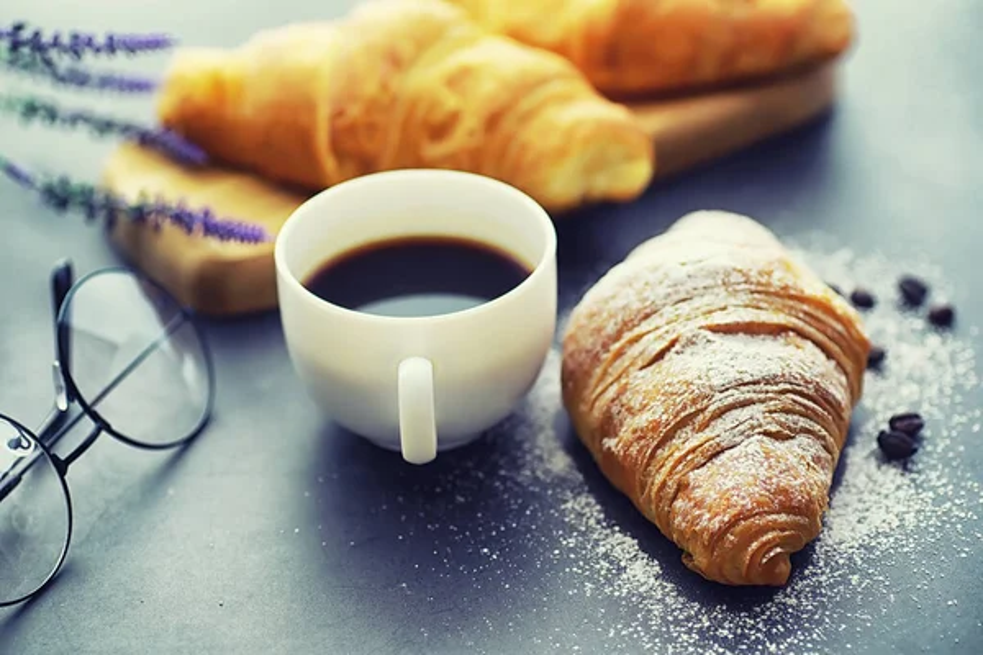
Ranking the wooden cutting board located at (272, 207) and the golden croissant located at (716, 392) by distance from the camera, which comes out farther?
The wooden cutting board
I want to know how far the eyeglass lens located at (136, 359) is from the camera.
56.9 cm
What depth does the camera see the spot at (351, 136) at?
62.4 cm
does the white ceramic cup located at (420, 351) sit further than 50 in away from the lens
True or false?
False
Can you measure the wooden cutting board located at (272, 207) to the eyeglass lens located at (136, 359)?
9.0 cm
